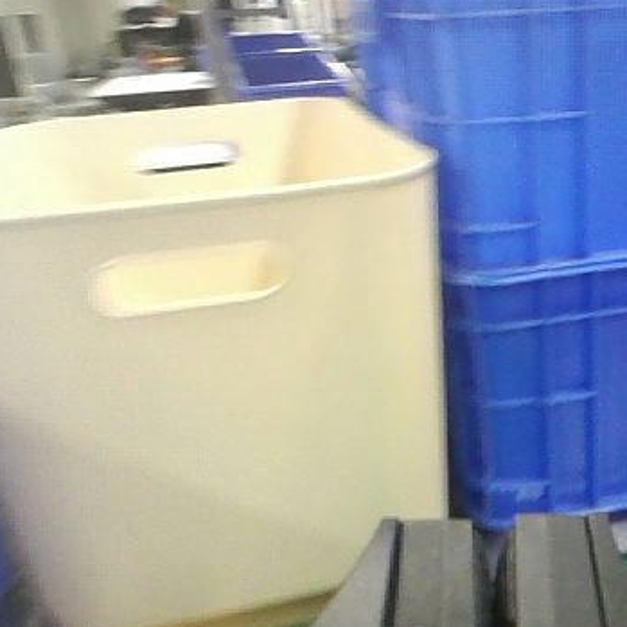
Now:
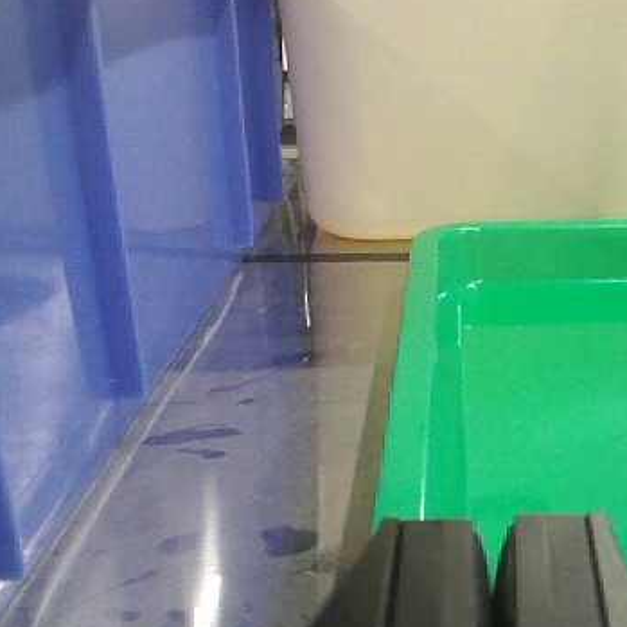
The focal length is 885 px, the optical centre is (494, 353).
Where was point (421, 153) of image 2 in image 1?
[170, 551]
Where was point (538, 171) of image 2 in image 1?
[310, 540]
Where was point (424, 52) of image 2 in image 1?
[156, 455]
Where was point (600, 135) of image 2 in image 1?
[375, 492]
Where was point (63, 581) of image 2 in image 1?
out of view
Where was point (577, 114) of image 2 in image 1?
[345, 478]
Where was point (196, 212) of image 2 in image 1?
out of view
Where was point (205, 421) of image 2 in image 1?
out of view
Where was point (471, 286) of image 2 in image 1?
out of view
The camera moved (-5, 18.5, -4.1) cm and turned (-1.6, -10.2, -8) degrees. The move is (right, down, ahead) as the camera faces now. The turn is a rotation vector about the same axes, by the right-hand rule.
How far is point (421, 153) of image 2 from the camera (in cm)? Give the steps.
Match in image 1: (170, 551)
Lens distortion: small
With the camera's turn undone = (170, 551) rotated by (1.6, 10.2, 8) degrees = (319, 482)
Shift in y = 482 - 153 = 329 px
Pixels from centre = 482 - 353 = 129 px
Depth = (focal length × move down - pixels from centre × move ahead) / shift = (885 × 18.5 - 129 × (-4.1)) / 329 = (16372.5 - (-528.9)) / 329 = 16901.4 / 329 = 51.4 cm
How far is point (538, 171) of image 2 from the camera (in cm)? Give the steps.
Match in image 1: (310, 540)
Lens distortion: small
With the camera's turn undone = (310, 540) rotated by (1.6, 10.2, 8) degrees = (448, 495)
Shift in y = 495 - 171 = 324 px
Pixels from centre = 495 - 353 = 142 px
Depth = (focal length × move down - pixels from centre × move ahead) / shift = (885 × 18.5 - 142 × (-4.1)) / 324 = (16372.5 - (-582.2)) / 324 = 16954.7 / 324 = 52.3 cm
